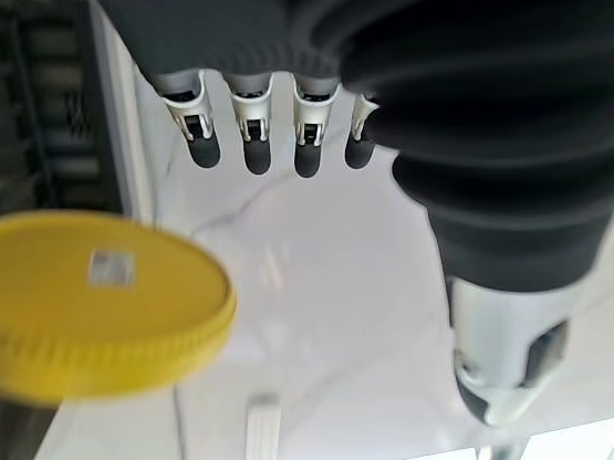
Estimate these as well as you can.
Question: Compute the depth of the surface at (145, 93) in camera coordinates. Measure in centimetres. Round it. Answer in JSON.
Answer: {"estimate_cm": 50}

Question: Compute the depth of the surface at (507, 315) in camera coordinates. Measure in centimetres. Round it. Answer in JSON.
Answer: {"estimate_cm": 8}

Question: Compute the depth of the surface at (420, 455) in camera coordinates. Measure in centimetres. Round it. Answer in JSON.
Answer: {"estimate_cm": 92}

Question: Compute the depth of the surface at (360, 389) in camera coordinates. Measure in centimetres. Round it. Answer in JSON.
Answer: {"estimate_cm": 79}

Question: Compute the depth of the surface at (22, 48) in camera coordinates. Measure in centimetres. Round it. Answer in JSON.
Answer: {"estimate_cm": 32}

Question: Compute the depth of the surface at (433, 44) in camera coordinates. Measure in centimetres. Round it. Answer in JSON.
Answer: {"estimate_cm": 5}

